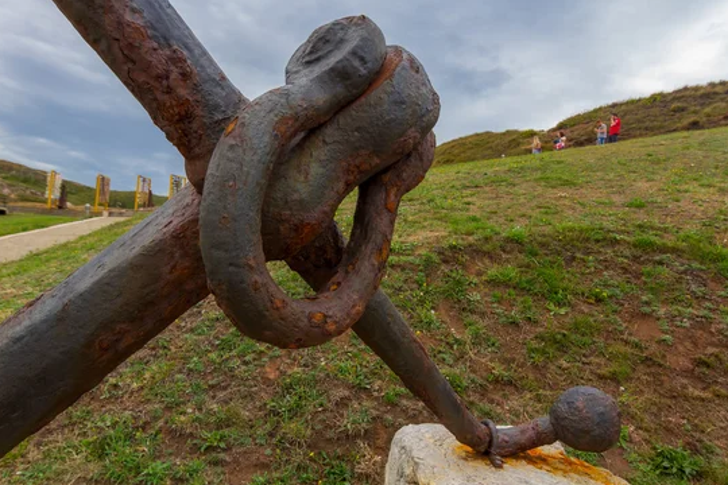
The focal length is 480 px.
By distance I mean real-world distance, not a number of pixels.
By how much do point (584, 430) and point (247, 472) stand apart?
2.22m

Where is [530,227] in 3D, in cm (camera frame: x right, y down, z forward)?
(232, -22, 672)

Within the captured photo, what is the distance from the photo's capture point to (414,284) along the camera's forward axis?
199 inches

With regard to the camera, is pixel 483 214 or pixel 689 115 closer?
pixel 483 214

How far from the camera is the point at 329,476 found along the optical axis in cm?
302

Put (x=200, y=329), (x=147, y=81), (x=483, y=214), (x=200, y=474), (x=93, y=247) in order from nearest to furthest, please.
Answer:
(x=147, y=81) < (x=200, y=474) < (x=200, y=329) < (x=483, y=214) < (x=93, y=247)

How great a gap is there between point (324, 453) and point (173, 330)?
2023mm

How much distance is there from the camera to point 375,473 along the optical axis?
306cm

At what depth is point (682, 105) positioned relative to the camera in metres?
27.1

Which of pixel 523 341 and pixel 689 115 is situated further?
pixel 689 115

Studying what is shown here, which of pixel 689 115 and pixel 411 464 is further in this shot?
pixel 689 115

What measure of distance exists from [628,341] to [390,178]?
4.60 m

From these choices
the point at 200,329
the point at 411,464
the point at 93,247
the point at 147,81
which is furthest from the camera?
the point at 93,247

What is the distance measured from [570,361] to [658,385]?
742 millimetres

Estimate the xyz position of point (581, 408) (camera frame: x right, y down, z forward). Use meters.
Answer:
(0.70, 0.53, 1.54)

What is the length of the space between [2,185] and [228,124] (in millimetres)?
49930

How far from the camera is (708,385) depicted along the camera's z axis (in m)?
4.27

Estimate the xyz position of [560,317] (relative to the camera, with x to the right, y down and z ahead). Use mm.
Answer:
(2014, 768, 4941)

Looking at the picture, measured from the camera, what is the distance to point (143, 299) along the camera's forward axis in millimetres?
916

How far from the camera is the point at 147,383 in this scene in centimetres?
371

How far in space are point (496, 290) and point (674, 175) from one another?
7.60 meters

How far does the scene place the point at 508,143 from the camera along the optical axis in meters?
27.9

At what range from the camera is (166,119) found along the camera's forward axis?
0.86 m
